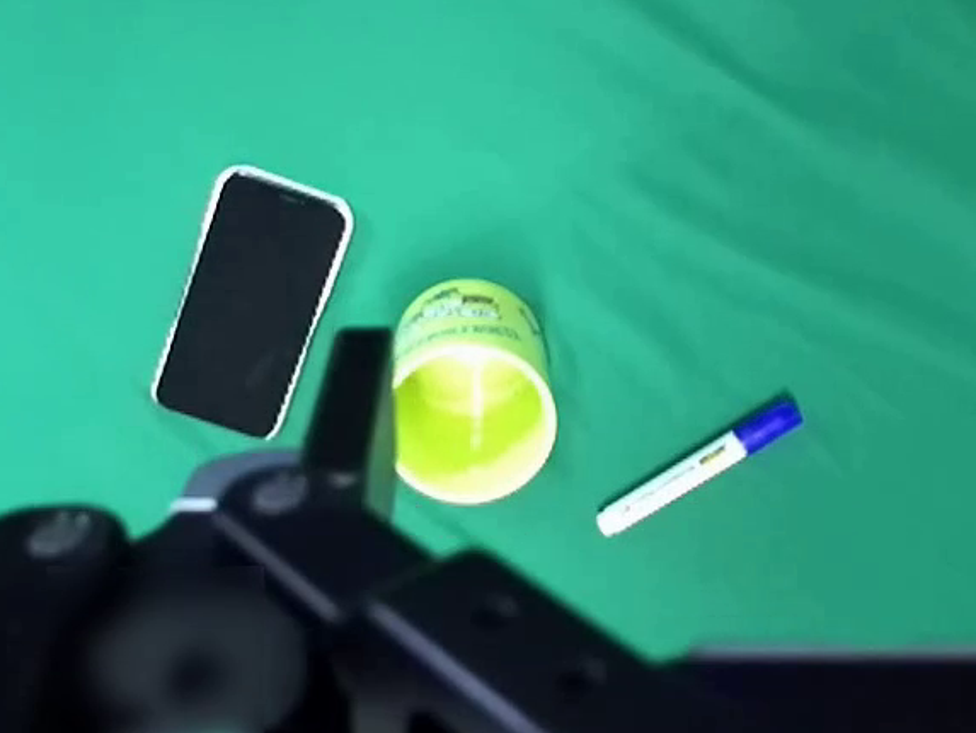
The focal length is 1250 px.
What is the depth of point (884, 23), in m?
0.652
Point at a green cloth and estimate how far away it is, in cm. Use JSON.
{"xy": [895, 14], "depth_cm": 65.1}
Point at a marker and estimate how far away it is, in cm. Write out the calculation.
Position in the image: (774, 420)
Opposite edges: (600, 530), (796, 406)
Size in the image = √((796 - 600)² + (530 - 406)²) = 232 px
Physical size ≈ 13.5 cm
Depth = focal length × physical size / size in the image = 1250 × 13.5 / 232 = 72.7 cm
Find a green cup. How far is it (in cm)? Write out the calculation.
Position in the image: (477, 317)
Opposite edges: (475, 280), (475, 503)
Size in the image = 503 - 280 = 223 px
Physical size ≈ 11.7 cm
Depth = focal length × physical size / size in the image = 1250 × 11.7 / 223 = 65.6 cm
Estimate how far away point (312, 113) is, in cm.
65.8
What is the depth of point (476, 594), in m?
0.094
